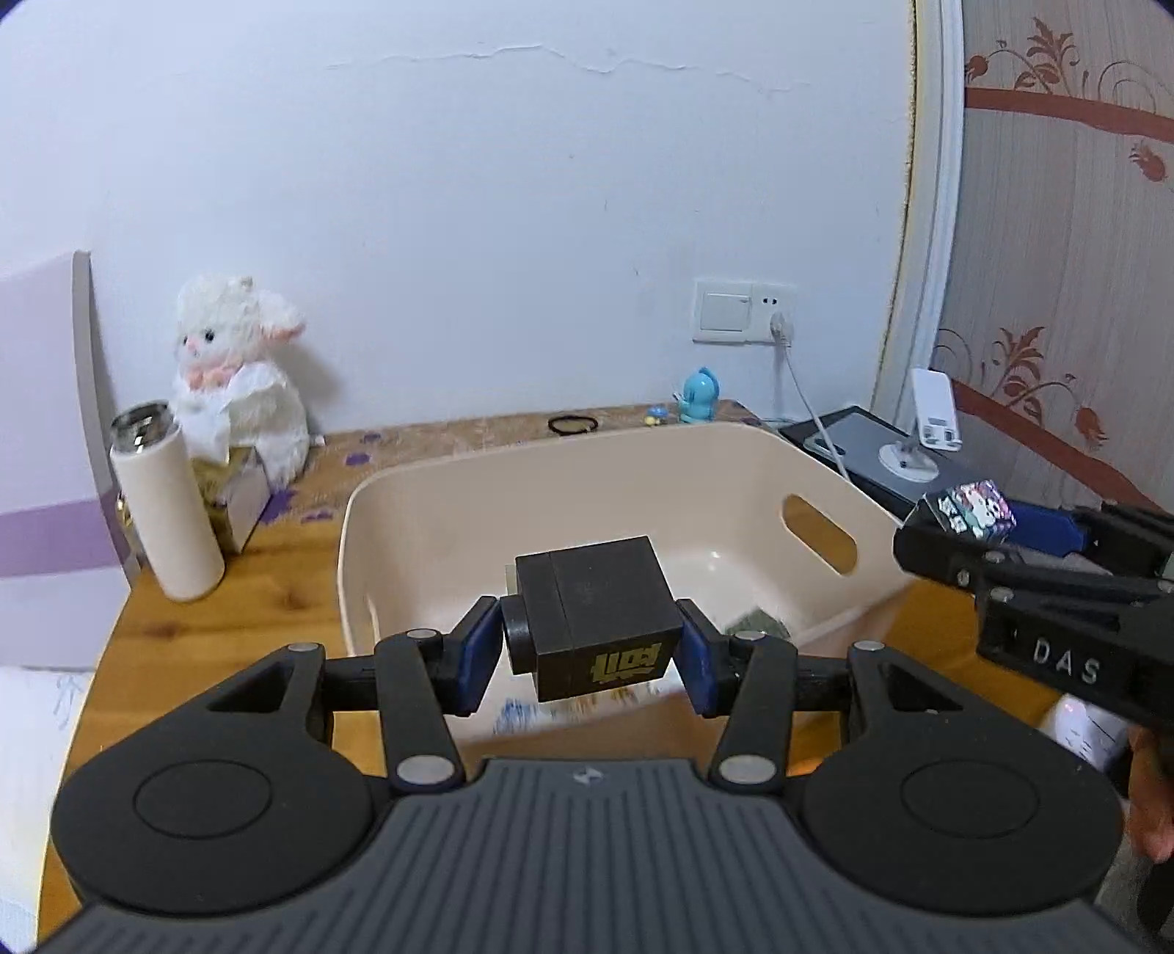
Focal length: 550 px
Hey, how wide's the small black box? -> Approximately 4.2 centimeters
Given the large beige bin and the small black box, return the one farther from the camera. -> The large beige bin
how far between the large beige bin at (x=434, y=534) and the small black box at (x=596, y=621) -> Approximately 23.8 centimeters
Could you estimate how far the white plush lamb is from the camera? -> Approximately 43.3 centimeters
